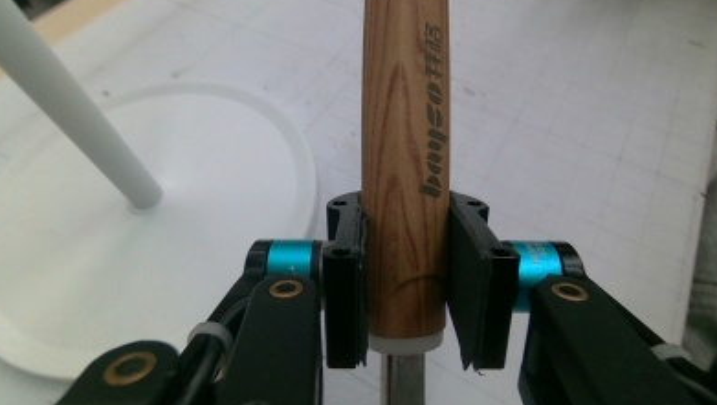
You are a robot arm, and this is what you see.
- i need the depth for the handle at pixel (404, 171)
- 91 mm
- Could you check which is nearer to the camera, point (76, 356) or point (340, 123)?
- Point (76, 356)
- What's the spatial distance between point (606, 55) and the handle at pixel (404, 171)?
- 320 mm
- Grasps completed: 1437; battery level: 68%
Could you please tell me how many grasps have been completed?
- 1437 grasps
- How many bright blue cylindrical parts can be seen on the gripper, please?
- Two blue parts
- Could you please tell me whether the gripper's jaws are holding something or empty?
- The gripper's jaws are closed around a wooden handle.
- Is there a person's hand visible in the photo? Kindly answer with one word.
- No
